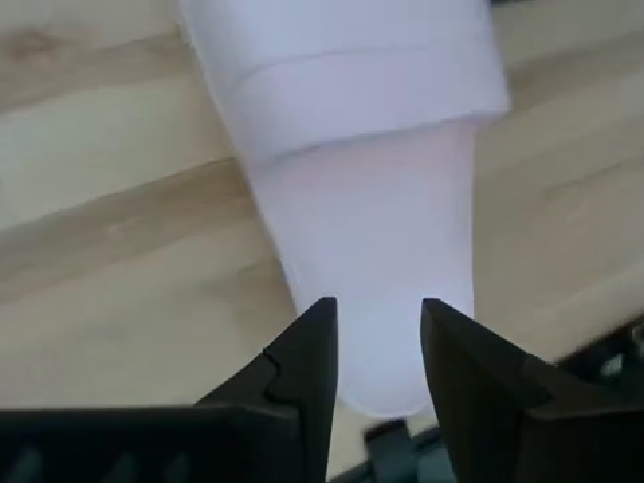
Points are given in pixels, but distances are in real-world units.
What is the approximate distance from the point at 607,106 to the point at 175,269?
0.239 metres

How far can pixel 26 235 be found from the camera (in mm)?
154

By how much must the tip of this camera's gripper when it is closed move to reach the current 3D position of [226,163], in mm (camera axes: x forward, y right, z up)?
(61, -53, 50)

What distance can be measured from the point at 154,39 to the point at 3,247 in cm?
8.8

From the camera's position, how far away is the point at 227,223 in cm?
17.5

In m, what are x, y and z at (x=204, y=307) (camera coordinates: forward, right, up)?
(0.181, -0.048, -0.027)

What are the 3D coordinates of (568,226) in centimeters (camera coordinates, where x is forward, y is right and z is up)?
(24.2, 14.2, 0.9)

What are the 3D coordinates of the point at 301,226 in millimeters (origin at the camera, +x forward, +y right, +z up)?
(172, -8, 6)

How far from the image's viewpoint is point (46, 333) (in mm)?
164

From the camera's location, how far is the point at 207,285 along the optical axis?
179mm

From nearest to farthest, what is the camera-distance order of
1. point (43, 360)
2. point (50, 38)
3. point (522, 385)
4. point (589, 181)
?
point (522, 385)
point (50, 38)
point (43, 360)
point (589, 181)

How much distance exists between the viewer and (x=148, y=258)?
0.554 feet

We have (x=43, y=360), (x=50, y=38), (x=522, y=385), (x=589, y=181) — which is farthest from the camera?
(x=589, y=181)

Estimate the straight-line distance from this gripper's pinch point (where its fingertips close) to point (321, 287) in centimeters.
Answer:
7.6

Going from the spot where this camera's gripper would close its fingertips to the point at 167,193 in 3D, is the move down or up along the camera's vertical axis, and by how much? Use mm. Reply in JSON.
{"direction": "up", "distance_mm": 38}

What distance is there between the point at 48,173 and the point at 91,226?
0.072 ft

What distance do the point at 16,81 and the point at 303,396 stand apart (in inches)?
5.68

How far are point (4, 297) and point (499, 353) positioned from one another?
16.5 centimetres

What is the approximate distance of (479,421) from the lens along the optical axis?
0.072 meters

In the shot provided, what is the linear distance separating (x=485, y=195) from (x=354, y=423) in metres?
0.137

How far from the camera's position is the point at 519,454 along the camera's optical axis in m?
0.060

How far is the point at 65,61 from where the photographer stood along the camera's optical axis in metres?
0.145

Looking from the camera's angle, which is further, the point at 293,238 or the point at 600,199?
the point at 600,199

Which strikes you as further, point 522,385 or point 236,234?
point 236,234

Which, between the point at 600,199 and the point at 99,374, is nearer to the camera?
the point at 99,374

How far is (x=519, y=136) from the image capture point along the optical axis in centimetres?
21.3

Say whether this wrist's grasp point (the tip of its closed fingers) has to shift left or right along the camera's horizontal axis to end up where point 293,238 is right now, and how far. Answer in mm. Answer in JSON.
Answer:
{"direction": "left", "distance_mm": 27}
